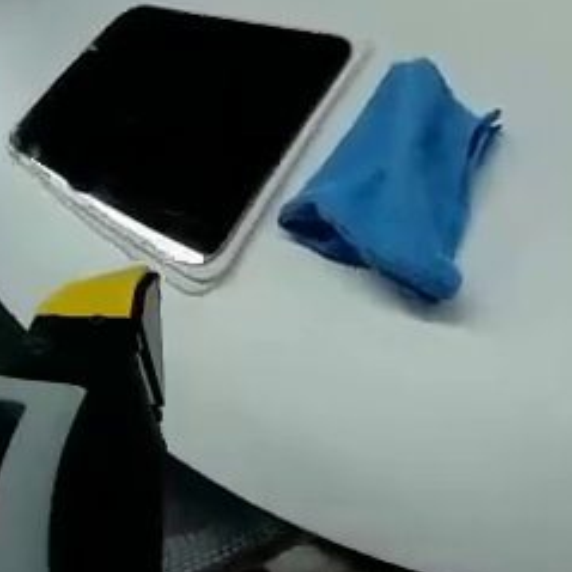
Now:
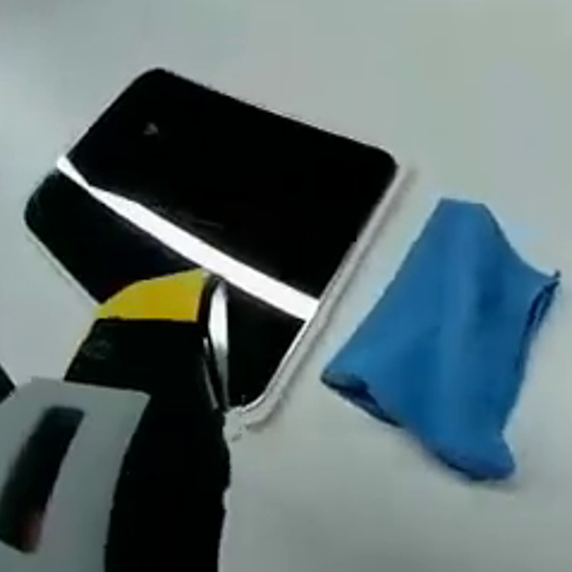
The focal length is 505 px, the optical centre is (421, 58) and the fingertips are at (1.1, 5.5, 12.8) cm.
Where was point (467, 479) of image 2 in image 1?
[415, 298]
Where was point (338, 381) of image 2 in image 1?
[294, 217]
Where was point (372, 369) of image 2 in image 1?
[326, 199]
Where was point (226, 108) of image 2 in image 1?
[202, 27]
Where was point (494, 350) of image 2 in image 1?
[438, 183]
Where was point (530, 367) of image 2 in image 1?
[475, 201]
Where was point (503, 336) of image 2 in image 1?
[446, 169]
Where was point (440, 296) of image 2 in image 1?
[387, 140]
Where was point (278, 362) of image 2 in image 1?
[236, 219]
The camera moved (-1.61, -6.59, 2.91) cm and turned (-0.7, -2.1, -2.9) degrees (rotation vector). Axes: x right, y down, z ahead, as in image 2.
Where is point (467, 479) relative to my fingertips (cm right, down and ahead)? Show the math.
Match in image 1: (415, 298)
Lens distortion: too large to triangulate
Depth by eye ≈ 14.4 cm
Right of the camera ≈ 1.8 cm
Down from the camera ≈ 16.3 cm
From the fingertips = (right, down, depth) - fingertips = (1.8, 16.3, 14.4) - (1.1, 5.5, 12.8) = (0.7, 10.8, 1.6) cm
Would the fingertips close on that exact spot? no
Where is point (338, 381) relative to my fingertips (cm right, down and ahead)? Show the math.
Match in image 1: (294, 217)
Lens distortion: too large to triangulate
Depth by eye ≈ 16.8 cm
Right of the camera ≈ -3.3 cm
Down from the camera ≈ 12.8 cm
From the fingertips = (right, down, depth) - fingertips = (-3.3, 12.8, 16.8) - (1.1, 5.5, 12.8) = (-4.4, 7.3, 4.0) cm
Would the fingertips close on that exact spot? no
